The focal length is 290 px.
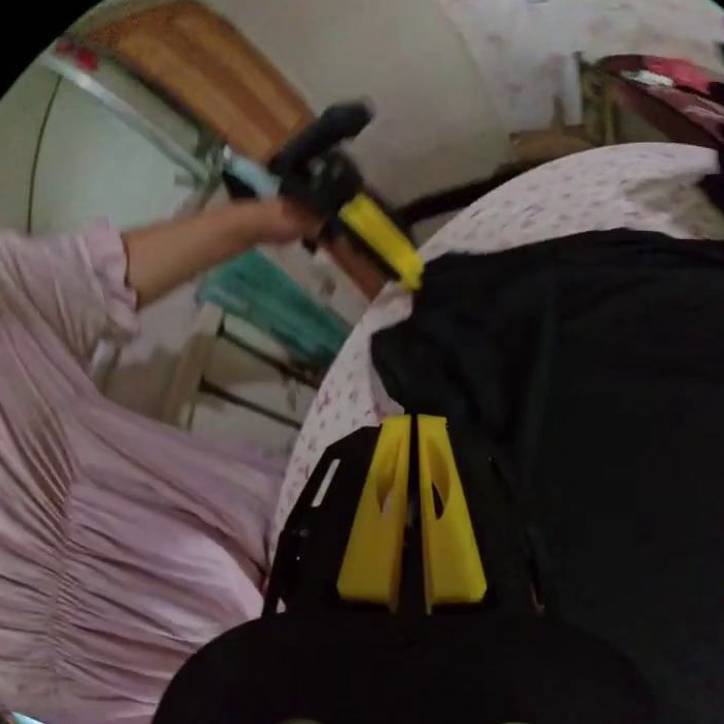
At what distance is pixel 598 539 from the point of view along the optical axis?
0.477 feet

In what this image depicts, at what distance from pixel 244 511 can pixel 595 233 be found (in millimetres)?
550

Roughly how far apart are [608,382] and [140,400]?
79.1cm

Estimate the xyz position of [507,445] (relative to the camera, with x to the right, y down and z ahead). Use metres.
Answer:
(0.127, 0.070, 0.224)

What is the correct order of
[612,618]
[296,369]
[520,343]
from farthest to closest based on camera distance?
1. [296,369]
2. [520,343]
3. [612,618]

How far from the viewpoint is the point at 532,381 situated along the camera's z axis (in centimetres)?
23.5

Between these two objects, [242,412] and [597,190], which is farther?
[242,412]

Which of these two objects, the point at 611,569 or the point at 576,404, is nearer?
the point at 611,569

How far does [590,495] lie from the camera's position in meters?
0.166

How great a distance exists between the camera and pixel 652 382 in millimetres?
172

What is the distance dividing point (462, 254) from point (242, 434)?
64.2 centimetres

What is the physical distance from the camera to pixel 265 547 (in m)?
0.319

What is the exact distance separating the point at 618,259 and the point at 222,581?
58.1 centimetres

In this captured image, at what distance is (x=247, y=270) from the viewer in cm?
73.2

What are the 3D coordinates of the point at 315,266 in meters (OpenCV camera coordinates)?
(-0.160, -0.325, 0.973)

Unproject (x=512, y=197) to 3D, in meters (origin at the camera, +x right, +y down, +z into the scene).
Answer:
(0.217, -0.264, 0.378)

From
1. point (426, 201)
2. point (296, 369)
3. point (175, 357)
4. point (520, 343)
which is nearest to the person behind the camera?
point (520, 343)

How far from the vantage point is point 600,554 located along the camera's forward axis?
13.8cm

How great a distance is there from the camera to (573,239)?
10.96 inches

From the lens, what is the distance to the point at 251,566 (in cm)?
28.1

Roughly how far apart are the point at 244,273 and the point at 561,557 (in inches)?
32.68

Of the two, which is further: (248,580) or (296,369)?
(296,369)

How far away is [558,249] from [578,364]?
155 millimetres
